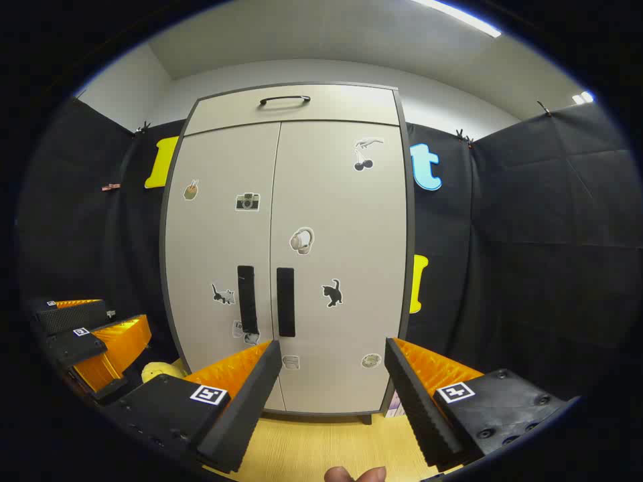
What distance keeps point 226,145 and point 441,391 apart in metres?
0.533

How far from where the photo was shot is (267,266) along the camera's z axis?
0.389 m

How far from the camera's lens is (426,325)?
2.889 ft

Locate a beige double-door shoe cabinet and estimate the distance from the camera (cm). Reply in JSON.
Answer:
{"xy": [330, 200], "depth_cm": 38.6}

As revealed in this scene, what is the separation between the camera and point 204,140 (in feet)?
1.337

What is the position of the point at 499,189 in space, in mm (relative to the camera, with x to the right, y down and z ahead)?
(703, -242, 611)

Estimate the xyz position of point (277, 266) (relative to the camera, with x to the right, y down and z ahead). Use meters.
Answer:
(-0.081, 0.052, 0.388)

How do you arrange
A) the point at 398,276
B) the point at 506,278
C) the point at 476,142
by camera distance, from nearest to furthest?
the point at 398,276 → the point at 506,278 → the point at 476,142

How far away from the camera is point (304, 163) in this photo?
0.390 m

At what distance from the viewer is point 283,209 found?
38.9 cm

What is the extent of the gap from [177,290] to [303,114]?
0.527m

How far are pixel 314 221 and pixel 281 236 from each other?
0.067m

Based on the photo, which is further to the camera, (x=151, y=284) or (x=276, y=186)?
(x=151, y=284)

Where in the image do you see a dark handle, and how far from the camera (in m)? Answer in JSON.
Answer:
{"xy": [263, 102], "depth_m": 0.392}

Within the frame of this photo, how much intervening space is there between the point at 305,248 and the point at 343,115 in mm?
333

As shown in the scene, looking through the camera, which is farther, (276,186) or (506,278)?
(506,278)

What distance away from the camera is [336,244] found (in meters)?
0.384

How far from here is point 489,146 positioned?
652 mm

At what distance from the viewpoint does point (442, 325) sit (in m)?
0.828
